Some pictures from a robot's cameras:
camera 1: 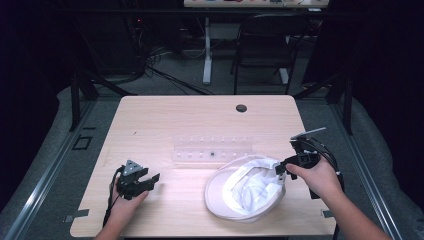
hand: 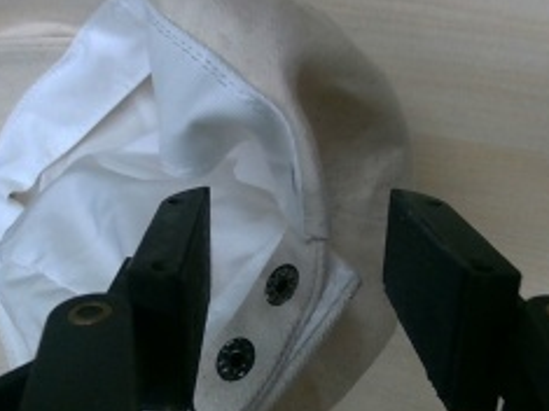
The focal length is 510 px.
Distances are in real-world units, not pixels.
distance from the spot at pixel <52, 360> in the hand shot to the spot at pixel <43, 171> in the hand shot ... 18.5 centimetres
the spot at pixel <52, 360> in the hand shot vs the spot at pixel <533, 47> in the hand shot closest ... The spot at pixel <52, 360> in the hand shot
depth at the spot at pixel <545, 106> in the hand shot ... 18.3 centimetres
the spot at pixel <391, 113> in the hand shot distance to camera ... 18.8 centimetres
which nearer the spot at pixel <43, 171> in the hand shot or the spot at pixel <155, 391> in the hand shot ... The spot at pixel <155, 391> in the hand shot
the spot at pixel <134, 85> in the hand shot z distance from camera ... 21.1 centimetres
